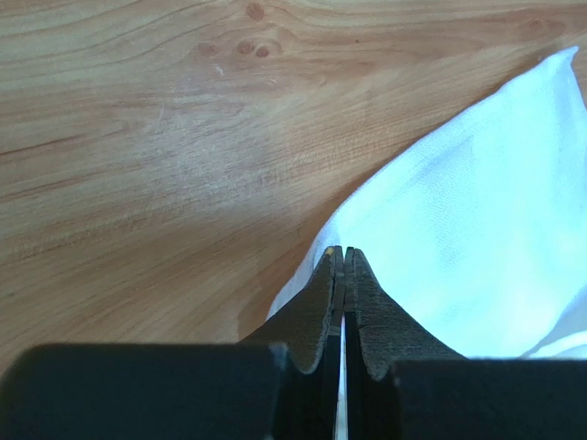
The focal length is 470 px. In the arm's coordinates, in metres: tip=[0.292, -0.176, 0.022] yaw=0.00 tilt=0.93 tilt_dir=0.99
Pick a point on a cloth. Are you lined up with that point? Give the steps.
Cloth: at (474, 221)
Spot straight below the gripper: (317, 251)
Offset right in the image: about 0.082 m
Offset up in the image: about 0.002 m
Image right, in the arm's axes = (cos(yaw), sin(yaw)) = (cos(0.00), sin(0.00)) = (1.000, 0.000)
Image up, in the arm's axes = (-sin(yaw), cos(yaw)) = (0.000, 1.000)
Move = offset right * image right + offset up * image up = 0.082 * (1.000, 0.000) + 0.002 * (0.000, 1.000) = (0.082, 0.002) m
New position = tip + move = (0.292, -0.176) + (0.082, 0.002) = (0.374, -0.174) m
Length of the move = sqrt(0.082^2 + 0.002^2) = 0.082 m
Lined up (within 0.02 m)? 0.082 >= 0.02, so no
